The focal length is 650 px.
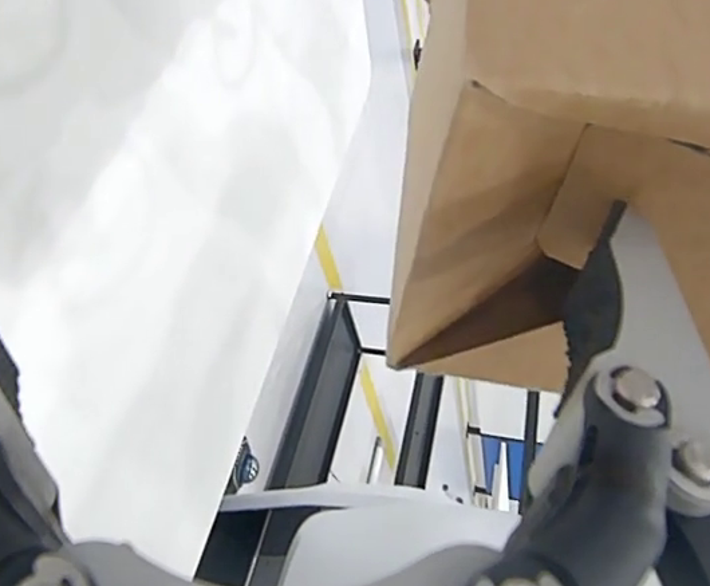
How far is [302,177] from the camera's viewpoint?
0.511 meters

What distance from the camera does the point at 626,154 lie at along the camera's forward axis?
0.307 ft

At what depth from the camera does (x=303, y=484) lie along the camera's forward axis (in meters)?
2.240

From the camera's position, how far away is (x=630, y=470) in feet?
0.263

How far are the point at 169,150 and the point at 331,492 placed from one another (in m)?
0.474

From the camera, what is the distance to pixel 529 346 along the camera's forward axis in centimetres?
13.8

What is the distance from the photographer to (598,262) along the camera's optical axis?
109 millimetres

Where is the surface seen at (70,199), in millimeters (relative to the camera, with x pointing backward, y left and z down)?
(-244, 113, -36)

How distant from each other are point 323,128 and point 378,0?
2534mm

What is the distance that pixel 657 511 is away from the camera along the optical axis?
3.08 inches

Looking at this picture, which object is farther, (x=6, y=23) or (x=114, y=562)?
(x=6, y=23)

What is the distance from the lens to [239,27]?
36.8 cm

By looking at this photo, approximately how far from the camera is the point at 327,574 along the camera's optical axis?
0.581 meters

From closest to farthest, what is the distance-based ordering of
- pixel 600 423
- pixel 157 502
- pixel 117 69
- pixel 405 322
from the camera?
pixel 600 423 < pixel 405 322 < pixel 117 69 < pixel 157 502

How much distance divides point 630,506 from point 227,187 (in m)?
0.333

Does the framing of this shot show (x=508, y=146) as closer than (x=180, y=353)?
Yes

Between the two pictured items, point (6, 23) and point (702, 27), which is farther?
point (6, 23)

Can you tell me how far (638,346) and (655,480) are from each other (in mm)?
22

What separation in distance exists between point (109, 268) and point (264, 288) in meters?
0.190

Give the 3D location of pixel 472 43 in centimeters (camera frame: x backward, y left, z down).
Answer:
(-8.7, -1.7, -3.4)

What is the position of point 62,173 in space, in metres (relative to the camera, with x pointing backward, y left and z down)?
(-0.237, 0.114, -0.045)

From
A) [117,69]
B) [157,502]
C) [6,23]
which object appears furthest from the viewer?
[157,502]

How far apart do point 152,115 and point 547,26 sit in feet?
0.794
